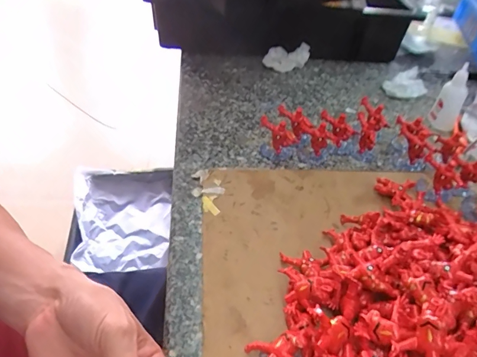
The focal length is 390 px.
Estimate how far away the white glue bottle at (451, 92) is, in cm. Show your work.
Opposite edges: (468, 61), (435, 129)
Actual span ≈ 10.5 cm
Span in pixels = √((468 − 435)² + (129 − 61)²) = 76 px
Depth = focal length × actual span ÷ span in pixels = 390 × 10.5 ÷ 76 = 53.9 cm
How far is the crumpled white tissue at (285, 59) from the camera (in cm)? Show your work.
Opposite edges: (261, 62), (309, 55)
Actual span ≈ 8.1 cm
Span in pixels = √((309 − 261)² + (62 − 55)²) = 49 px
Depth = focal length × actual span ÷ span in pixels = 390 × 8.1 ÷ 49 = 64.5 cm
